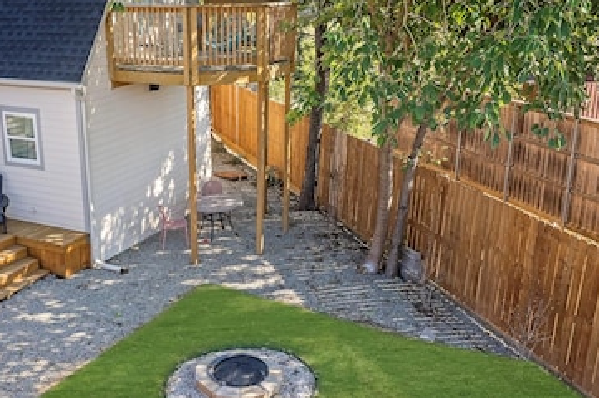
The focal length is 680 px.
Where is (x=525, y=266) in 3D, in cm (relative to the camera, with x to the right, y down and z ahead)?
(298, 89, 927)

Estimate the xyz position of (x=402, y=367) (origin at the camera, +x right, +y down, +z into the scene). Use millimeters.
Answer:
(1294, 2140, 8757)

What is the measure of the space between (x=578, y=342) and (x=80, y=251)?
7953 millimetres

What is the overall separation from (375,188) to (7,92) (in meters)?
7.03

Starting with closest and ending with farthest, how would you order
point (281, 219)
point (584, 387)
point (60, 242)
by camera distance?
point (584, 387) < point (60, 242) < point (281, 219)

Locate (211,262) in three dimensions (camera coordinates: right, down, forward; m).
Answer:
(-1.63, 1.17, 12.37)

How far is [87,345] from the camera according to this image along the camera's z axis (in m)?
9.32

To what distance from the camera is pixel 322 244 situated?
1340 cm

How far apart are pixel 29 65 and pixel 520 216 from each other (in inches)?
331

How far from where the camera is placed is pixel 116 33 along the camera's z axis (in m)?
11.7

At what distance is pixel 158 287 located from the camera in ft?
37.1

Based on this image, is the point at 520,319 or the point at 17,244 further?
the point at 17,244

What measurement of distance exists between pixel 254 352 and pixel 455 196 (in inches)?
162

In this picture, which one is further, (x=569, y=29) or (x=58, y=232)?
(x=58, y=232)

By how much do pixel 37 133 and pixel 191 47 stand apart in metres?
3.24

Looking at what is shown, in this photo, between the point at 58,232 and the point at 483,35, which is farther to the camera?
the point at 58,232

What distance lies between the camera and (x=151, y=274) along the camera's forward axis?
38.8ft

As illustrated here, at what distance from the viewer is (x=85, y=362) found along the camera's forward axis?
8873 millimetres

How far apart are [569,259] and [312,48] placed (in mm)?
10245

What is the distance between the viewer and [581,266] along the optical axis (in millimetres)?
8279

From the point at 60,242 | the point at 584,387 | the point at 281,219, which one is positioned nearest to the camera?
the point at 584,387

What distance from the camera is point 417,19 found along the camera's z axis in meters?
10.0

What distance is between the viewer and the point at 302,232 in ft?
45.9
